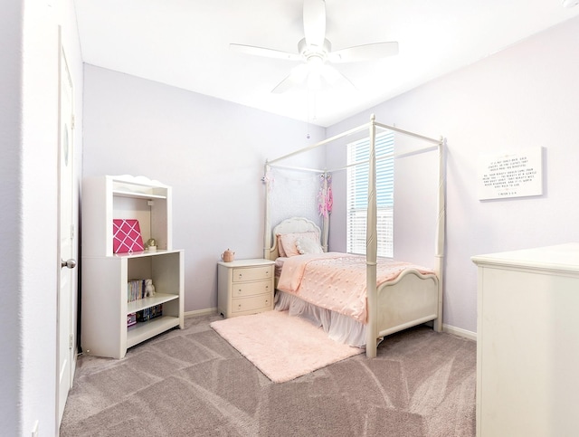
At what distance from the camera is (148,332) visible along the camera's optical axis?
2.53 metres

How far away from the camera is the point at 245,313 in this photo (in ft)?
10.7

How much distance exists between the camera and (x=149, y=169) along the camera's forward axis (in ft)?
10.0

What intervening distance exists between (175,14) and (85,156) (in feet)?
5.33

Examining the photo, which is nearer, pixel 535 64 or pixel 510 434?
pixel 510 434

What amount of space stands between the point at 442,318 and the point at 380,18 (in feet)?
9.42

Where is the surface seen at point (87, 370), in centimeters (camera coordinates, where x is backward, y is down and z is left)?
(-206, 115, 153)

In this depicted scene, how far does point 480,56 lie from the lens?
2.58 meters

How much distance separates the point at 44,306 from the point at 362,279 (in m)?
2.14

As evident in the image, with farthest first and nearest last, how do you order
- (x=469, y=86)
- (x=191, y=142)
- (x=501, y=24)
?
(x=191, y=142)
(x=469, y=86)
(x=501, y=24)

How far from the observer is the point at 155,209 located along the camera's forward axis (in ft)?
9.80

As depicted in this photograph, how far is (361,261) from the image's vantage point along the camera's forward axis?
3.16 metres

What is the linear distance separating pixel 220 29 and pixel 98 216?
1859 mm

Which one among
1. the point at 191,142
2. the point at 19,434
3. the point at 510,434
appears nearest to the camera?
the point at 19,434

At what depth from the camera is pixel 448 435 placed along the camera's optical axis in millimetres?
1428

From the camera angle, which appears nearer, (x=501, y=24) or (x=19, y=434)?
(x=19, y=434)

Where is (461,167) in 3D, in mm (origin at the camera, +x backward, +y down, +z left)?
(-2760, -513, -1746)

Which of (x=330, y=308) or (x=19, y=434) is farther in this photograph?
(x=330, y=308)

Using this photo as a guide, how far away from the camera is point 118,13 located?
2.10 metres

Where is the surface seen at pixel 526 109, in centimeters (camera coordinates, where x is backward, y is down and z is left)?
(-233, -93, -203)

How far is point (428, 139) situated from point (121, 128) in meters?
3.20

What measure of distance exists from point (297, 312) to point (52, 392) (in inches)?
92.5

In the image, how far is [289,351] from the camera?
7.69ft
